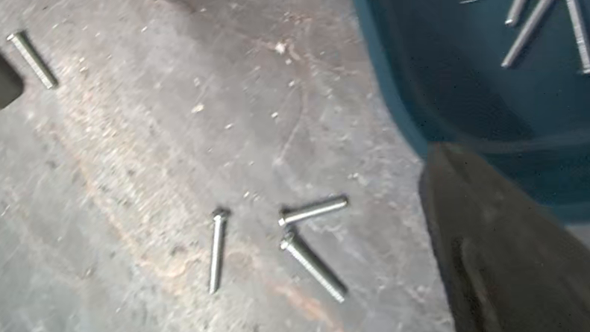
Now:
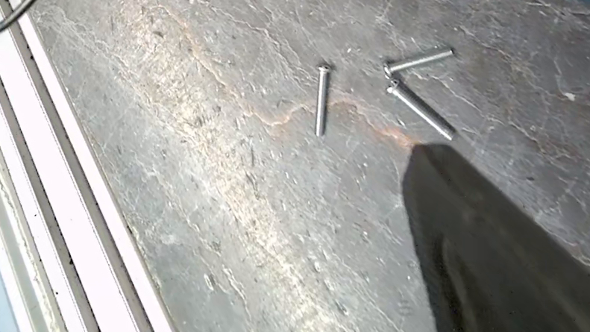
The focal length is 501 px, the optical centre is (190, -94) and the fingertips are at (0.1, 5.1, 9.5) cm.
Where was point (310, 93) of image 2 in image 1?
[206, 242]
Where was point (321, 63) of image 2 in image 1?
[217, 207]
